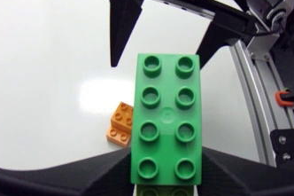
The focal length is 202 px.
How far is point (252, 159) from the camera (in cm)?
29.8
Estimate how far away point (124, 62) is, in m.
0.355
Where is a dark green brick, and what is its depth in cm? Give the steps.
Location: (168, 116)
Opposite edges: (134, 123), (201, 123)
Size in the image = 201 − 134 = 67 px
True size ≈ 3.2 cm
Distance = focal length × true size ÷ size in the image = 202 × 3.2 ÷ 67 = 9.6 cm
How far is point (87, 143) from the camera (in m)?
0.267
